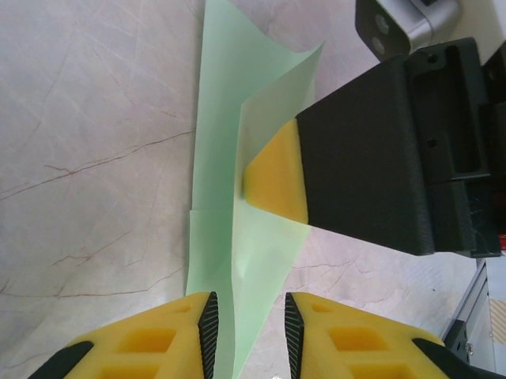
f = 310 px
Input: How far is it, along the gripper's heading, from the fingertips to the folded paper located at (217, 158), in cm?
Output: The folded paper located at (217, 158) is 6.9 cm ahead.
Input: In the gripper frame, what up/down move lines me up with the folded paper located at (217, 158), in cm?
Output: The gripper's vertical error to the folded paper located at (217, 158), expressed in its own frame, is 2.2 cm up.
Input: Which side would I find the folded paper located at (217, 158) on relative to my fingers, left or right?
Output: Hmm, left.
